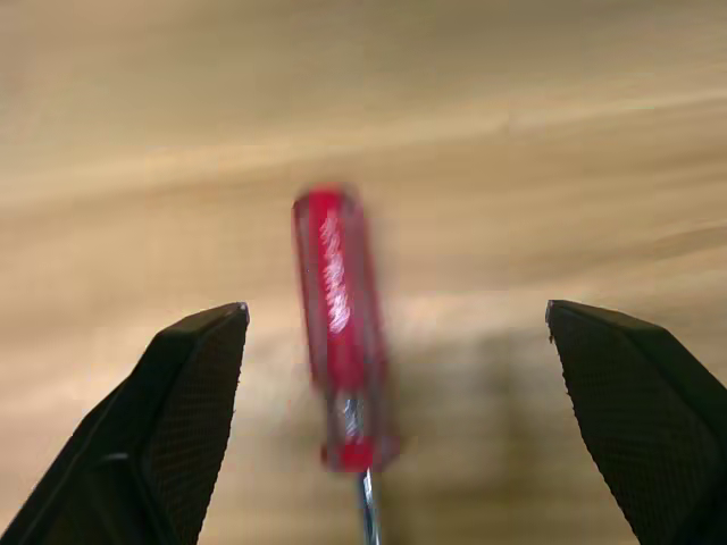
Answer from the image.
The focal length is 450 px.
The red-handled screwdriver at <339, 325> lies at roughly 135 mm from the camera.
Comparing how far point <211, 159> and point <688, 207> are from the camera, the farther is point <211, 159>.
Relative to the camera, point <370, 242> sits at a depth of 152 mm.
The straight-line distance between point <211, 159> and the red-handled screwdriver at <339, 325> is 82 mm.
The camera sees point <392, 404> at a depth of 139 mm.
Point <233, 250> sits 157 mm from the camera.
